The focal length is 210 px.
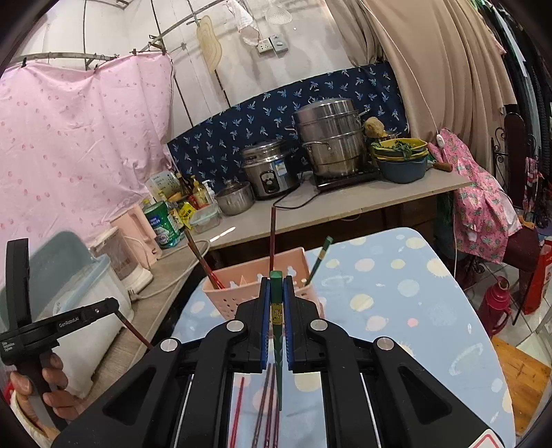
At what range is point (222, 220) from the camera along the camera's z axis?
100.3cm

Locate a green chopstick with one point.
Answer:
[277, 324]

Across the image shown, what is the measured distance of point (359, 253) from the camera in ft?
1.702

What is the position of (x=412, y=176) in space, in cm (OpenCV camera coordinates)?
(51.5, -20.9, 68.0)

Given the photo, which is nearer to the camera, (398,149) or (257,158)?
(398,149)

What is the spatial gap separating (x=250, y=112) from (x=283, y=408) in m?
1.248

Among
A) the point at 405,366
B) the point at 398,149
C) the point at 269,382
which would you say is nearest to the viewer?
the point at 405,366

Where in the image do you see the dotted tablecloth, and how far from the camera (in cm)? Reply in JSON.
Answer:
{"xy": [397, 286], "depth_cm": 37.7}

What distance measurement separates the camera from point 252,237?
746 mm

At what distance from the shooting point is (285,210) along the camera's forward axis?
84.6 centimetres

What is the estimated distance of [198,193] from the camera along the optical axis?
3.697ft

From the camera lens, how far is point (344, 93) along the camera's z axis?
0.952 m

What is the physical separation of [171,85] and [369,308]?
1.586 meters

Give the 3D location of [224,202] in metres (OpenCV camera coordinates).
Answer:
(-0.250, -0.135, 0.975)

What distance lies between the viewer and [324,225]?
806mm

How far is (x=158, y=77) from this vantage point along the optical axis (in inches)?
36.33

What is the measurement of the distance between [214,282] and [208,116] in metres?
1.192

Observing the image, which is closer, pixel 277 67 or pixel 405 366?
pixel 405 366

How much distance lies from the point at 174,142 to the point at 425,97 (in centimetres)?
151.0
